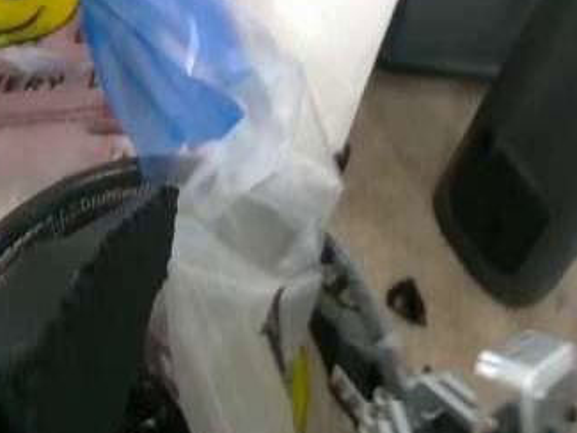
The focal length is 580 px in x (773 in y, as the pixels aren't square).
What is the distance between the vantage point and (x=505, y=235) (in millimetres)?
846

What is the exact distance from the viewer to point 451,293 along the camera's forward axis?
34.50 inches

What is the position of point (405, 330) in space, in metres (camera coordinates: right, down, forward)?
(0.169, 0.123, 0.812)

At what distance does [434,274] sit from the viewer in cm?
88.7

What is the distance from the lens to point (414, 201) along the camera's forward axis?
95.8cm

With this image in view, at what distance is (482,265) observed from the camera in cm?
88.4

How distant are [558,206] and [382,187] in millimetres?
282

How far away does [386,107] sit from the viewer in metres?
1.070

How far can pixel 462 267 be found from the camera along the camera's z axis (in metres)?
0.909

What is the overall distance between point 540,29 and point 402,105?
1.201 ft

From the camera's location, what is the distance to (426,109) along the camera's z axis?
1105mm

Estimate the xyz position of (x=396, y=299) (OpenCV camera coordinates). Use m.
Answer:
(0.161, 0.091, 0.839)

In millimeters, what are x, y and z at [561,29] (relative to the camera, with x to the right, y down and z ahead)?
(354, -181, 711)

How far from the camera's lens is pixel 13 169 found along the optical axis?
456 millimetres
